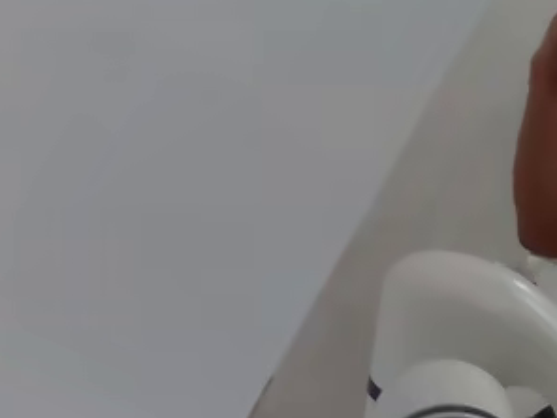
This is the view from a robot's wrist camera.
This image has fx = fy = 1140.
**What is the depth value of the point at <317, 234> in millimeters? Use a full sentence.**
Relative to the camera, the point at <317, 234> sits at a depth of 731 millimeters.

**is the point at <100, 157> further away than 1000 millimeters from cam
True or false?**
False.

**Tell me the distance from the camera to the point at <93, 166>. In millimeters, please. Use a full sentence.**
The point at <93, 166> has a depth from the camera of 729 millimeters.

